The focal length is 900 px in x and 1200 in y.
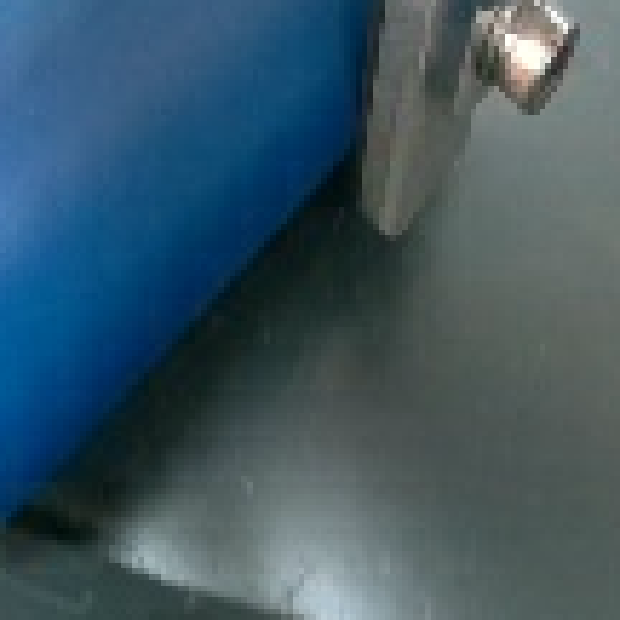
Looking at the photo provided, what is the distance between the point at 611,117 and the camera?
0.17 metres

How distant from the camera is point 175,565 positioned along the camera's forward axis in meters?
0.13

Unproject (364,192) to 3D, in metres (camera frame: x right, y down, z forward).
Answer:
(0.008, -0.013, 0.131)

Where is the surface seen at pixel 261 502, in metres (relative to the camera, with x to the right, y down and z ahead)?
(-0.008, 0.021, 0.136)

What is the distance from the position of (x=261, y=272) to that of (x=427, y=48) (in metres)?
0.05

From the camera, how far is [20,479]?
10.8cm

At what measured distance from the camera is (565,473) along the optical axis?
0.469 feet

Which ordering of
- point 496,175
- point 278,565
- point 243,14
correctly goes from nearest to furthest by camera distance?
point 243,14, point 278,565, point 496,175

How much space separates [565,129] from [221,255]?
0.252ft

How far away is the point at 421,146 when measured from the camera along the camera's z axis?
4.79 inches

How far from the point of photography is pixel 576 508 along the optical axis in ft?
0.46

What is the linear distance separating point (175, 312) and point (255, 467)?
3.1 centimetres

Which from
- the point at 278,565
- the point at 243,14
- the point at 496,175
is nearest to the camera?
the point at 243,14

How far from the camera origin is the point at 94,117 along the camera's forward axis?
0.10m

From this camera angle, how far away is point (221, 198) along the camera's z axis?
0.365ft

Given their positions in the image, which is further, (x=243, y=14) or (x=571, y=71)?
(x=571, y=71)

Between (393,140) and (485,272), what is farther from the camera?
(485,272)

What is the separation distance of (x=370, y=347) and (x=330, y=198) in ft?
0.07

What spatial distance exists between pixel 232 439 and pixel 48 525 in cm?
2.9

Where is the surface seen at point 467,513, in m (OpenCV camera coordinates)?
(0.023, 0.023, 0.139)

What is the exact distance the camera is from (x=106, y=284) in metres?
0.10

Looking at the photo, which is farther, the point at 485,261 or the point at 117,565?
the point at 485,261
